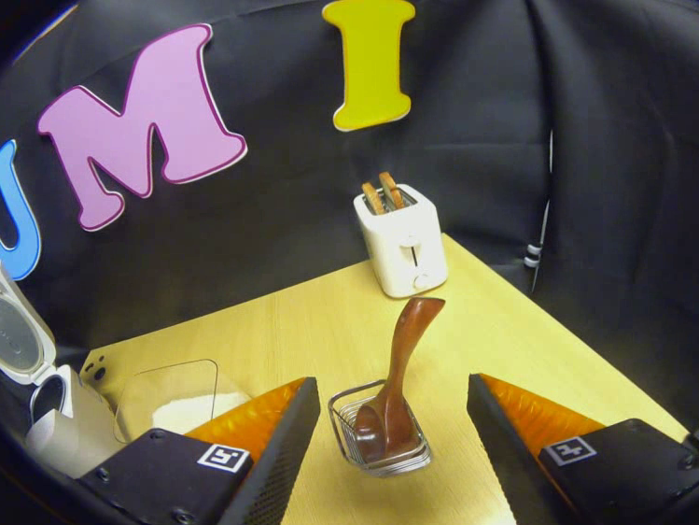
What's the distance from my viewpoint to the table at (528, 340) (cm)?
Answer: around 35.3 centimeters
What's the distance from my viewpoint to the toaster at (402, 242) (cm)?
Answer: around 45.4 centimeters
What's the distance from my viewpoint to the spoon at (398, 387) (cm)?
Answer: around 23.9 centimeters
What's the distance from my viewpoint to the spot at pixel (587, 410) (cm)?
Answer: around 22.4 centimeters
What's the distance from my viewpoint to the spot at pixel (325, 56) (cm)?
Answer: around 37.3 centimeters
